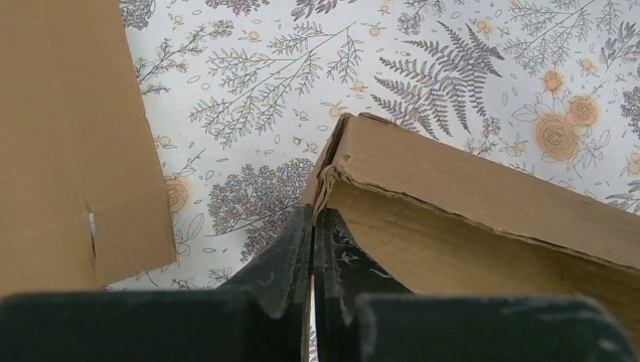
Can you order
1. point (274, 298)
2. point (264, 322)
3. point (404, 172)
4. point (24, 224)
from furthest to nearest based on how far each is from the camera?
1. point (24, 224)
2. point (404, 172)
3. point (274, 298)
4. point (264, 322)

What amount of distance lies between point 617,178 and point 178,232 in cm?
37.5

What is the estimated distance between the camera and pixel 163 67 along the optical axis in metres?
0.348

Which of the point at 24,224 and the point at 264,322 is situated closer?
the point at 264,322

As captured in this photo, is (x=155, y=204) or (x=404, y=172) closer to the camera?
(x=404, y=172)

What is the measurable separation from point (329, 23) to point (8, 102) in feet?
0.858

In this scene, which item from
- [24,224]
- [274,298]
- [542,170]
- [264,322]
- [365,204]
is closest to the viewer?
[264,322]

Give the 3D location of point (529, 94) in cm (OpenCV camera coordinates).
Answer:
(19.2, -8.0, 38.8)

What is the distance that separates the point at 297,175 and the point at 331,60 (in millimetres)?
107

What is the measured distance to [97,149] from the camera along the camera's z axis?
32.1cm

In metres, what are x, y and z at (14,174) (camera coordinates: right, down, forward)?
(-0.220, -0.005, 0.312)

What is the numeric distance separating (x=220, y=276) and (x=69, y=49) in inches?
8.42

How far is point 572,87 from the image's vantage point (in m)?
0.396

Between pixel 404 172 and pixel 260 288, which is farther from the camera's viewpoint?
pixel 404 172

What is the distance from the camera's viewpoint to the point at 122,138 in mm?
323

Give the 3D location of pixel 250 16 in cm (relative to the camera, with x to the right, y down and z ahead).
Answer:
(-6.1, -14.3, 37.0)

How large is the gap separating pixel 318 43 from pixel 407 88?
0.086m

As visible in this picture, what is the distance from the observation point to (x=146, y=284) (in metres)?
0.308

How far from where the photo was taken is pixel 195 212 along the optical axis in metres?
0.324

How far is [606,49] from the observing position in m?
0.412

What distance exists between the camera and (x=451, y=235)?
0.539 feet

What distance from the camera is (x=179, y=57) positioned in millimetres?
352
